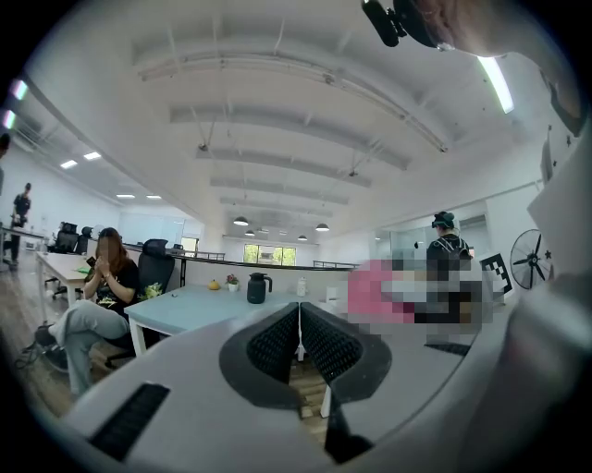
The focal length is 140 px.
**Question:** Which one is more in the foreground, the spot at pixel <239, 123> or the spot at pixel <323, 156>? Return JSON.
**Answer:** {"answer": "spot at pixel <239, 123>"}

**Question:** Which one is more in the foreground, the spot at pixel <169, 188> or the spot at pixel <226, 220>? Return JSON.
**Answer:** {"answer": "spot at pixel <169, 188>"}

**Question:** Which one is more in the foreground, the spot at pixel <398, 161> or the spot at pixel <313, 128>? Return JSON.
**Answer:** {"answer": "spot at pixel <313, 128>"}

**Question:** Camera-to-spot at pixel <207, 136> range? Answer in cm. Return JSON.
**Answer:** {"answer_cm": 240}

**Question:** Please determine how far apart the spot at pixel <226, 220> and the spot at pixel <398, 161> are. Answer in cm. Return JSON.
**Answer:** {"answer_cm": 695}

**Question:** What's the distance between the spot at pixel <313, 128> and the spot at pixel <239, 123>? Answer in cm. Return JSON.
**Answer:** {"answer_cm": 144}

